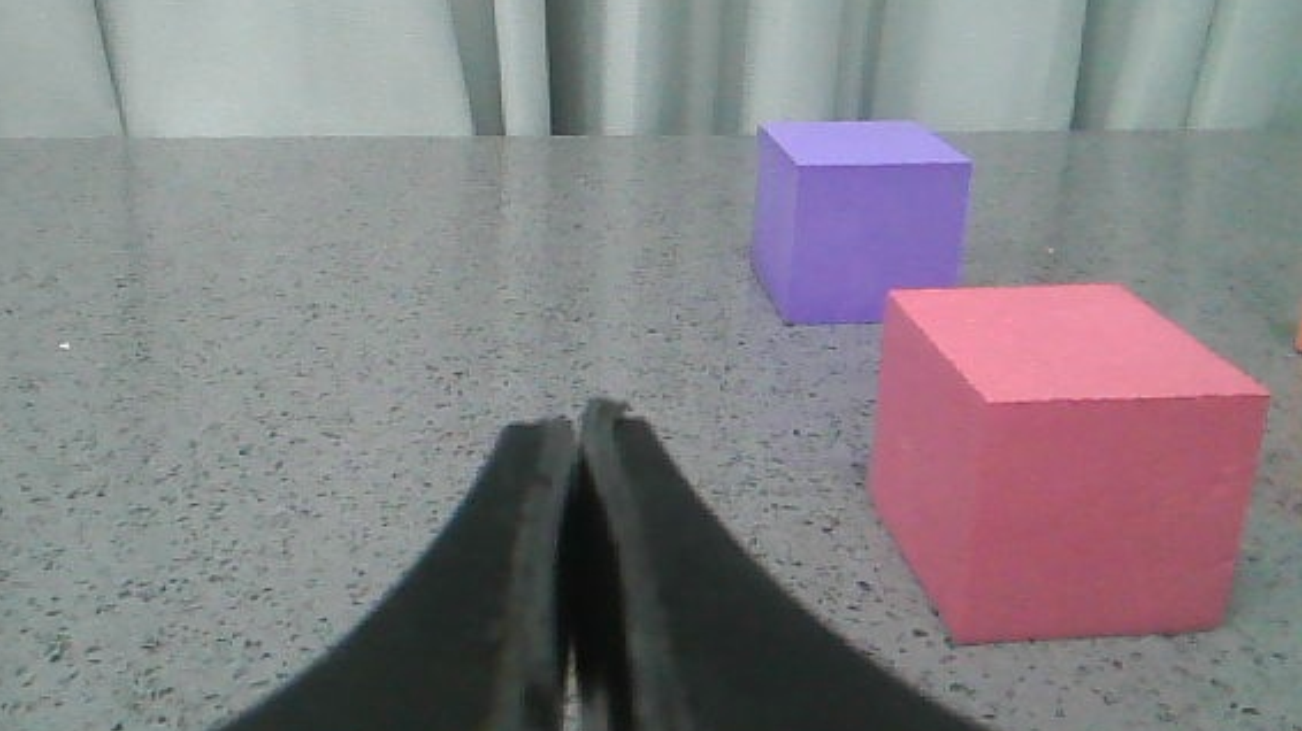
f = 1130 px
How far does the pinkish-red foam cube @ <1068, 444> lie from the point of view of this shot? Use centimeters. 23.1 centimeters
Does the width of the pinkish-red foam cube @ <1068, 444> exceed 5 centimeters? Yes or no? yes
